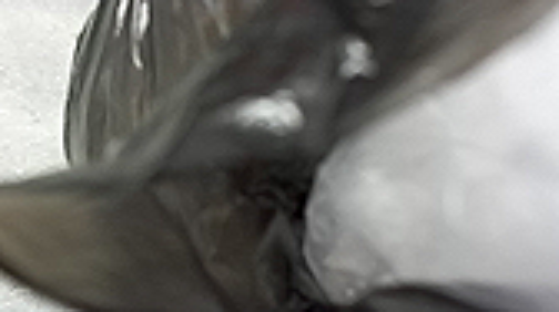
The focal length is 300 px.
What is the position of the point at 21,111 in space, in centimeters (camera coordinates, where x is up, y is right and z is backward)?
(7.2, -41.2, -48.2)

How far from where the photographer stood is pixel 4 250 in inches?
4.40

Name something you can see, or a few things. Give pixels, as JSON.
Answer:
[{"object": "trash bag", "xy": [201, 124]}]

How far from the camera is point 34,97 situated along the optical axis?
48.4cm

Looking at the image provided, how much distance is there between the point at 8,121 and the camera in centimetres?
47.8

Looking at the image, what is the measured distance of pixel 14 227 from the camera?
106 mm

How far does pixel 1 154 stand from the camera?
0.48 meters

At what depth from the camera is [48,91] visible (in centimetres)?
48.9

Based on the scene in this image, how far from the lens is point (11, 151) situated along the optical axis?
48.6 cm

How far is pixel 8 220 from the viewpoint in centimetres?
10.3

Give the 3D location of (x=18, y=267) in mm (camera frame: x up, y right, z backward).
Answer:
(-61, -143, -164)
